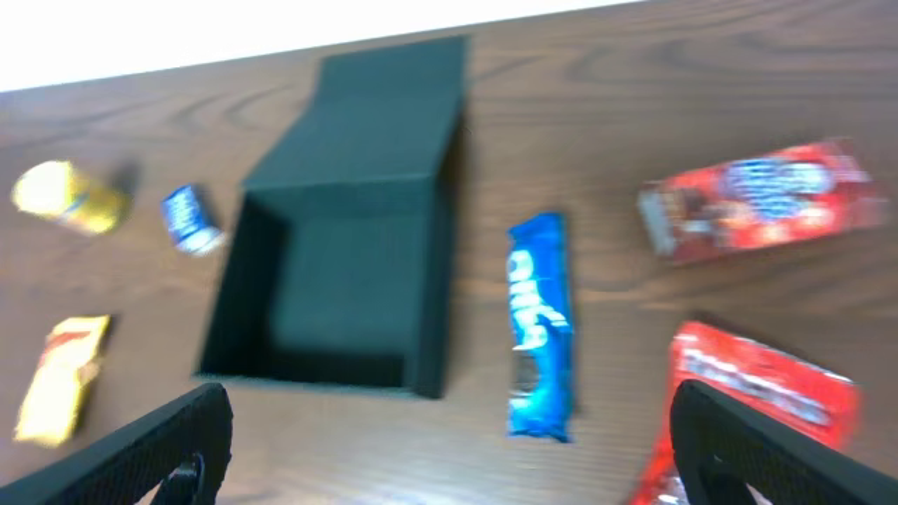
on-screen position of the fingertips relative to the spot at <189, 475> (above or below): above
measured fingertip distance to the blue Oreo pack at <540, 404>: 0.26 m
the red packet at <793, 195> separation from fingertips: 0.36 m
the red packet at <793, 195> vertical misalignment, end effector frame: down by 0.03 m
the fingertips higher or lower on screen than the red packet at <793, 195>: lower
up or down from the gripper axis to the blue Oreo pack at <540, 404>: down
